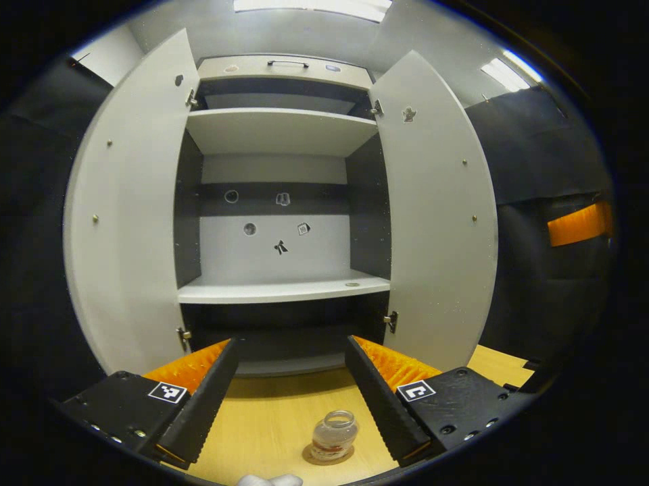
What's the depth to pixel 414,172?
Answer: Roughly 37.5 cm.
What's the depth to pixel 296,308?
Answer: Roughly 65.4 cm.
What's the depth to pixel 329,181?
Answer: Roughly 69.1 cm.
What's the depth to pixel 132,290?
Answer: Roughly 17.5 cm.
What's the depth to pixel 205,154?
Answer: Roughly 54.0 cm.
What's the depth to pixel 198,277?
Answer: Roughly 52.9 cm.
